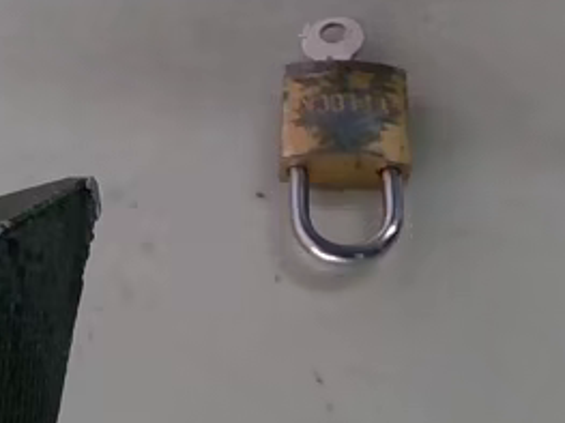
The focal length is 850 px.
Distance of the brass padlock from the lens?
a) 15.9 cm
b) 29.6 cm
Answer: a) 15.9 cm
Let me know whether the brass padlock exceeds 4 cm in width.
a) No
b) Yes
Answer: a) No
